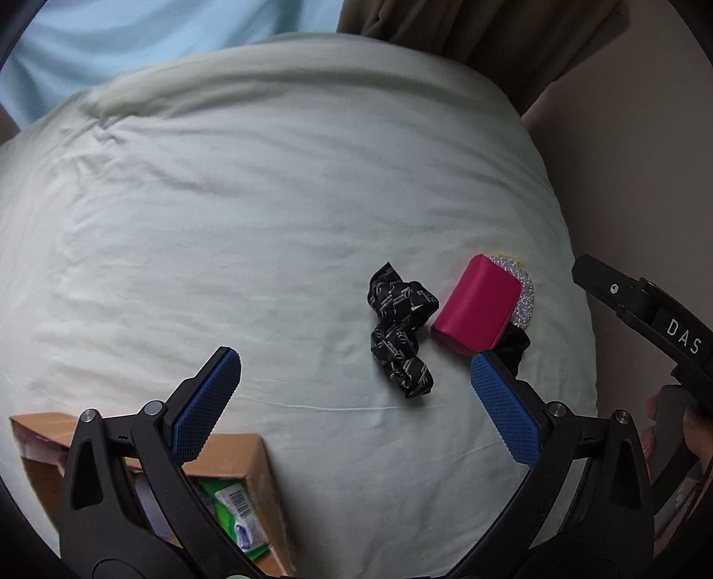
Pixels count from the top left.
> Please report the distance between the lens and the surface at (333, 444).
The surface at (333, 444) sits about 230 millimetres away.
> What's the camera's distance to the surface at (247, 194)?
Its depth is about 279 millimetres.
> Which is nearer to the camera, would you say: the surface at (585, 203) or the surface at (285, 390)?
I'd say the surface at (285, 390).
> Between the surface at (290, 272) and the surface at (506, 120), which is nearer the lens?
The surface at (290, 272) sits closer.
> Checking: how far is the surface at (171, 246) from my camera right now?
It's roughly 245 millimetres from the lens.
